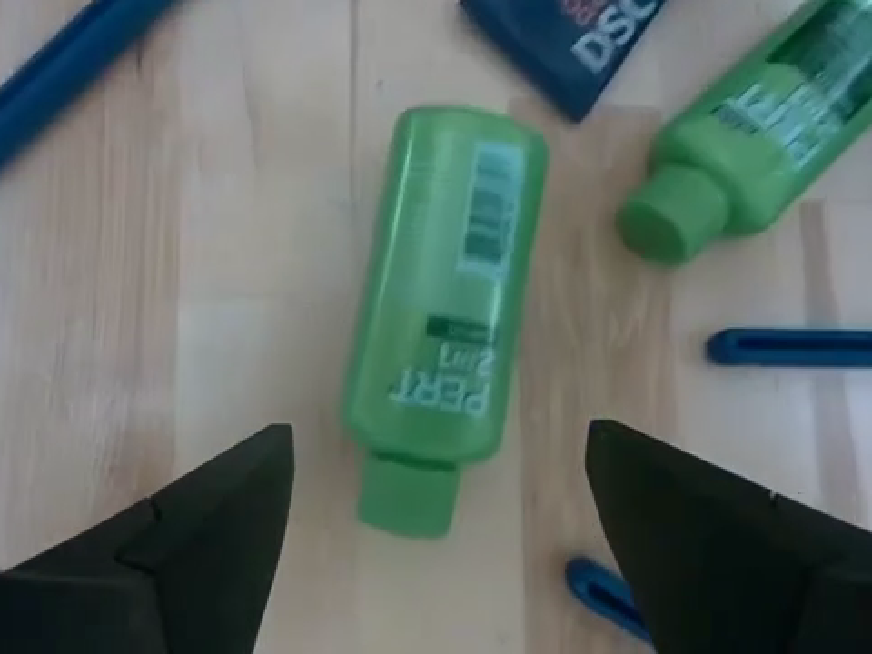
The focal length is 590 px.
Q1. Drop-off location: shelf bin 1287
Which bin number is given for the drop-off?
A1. Bin 1287

Q2. Edge to edge, how wide is the green mini bottle located at (440, 313)?
A2. 3.6 cm

Q3. Looking at this picture, how long is the green mini bottle located at (440, 313)?
A3. 9.8 cm

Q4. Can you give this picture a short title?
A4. Toiletries on a Wooden Table

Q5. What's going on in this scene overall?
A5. Two dark gripper fingers reach in from the bottom of the view, over a light wooden surface. Between and beyond them lie two green bottles, along with several dark blue items, some of them running out of the frame.

Q6. Please report the distance between the lens and the green mini bottle located at (440, 313).
A6. 12.8 cm

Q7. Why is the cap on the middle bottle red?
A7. It isn't red; the cap is green.

